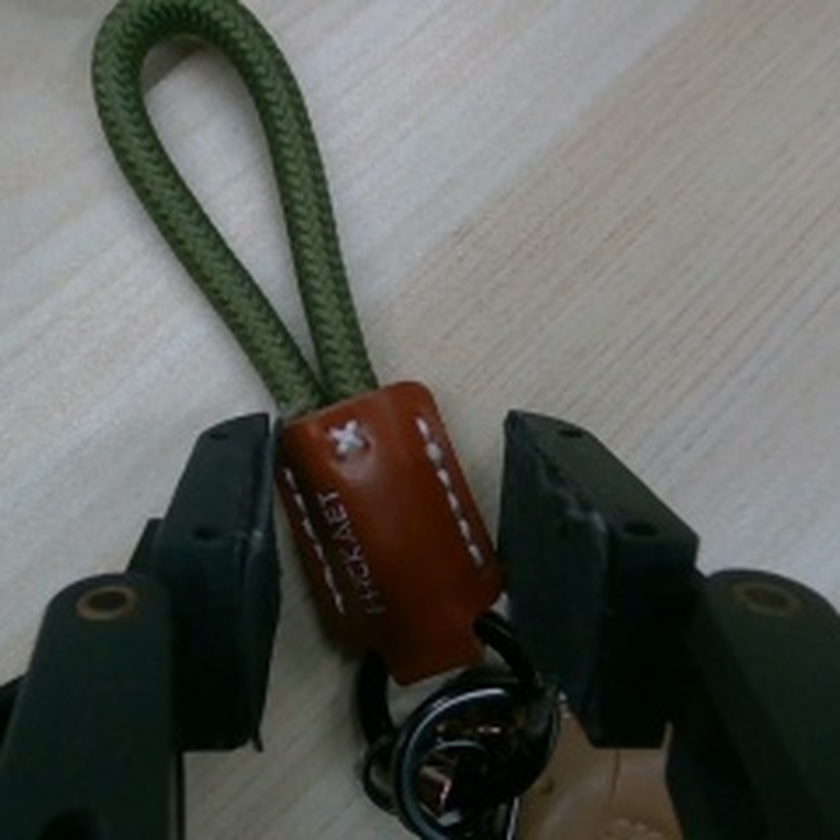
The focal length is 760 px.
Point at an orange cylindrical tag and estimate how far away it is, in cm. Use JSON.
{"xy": [404, 572], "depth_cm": 10.2}
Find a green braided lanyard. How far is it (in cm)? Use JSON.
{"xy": [260, 323], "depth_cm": 11.0}
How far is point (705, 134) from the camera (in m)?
0.124
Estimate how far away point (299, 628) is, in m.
0.112
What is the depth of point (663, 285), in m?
0.121
